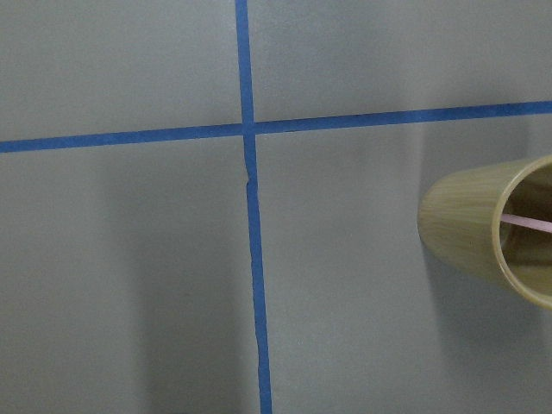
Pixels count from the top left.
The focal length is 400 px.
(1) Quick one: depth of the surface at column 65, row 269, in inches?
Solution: 13.6 in
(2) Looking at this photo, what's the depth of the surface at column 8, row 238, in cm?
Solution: 34.8 cm
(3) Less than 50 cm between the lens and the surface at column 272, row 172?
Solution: yes
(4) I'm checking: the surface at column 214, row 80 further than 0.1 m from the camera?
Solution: yes
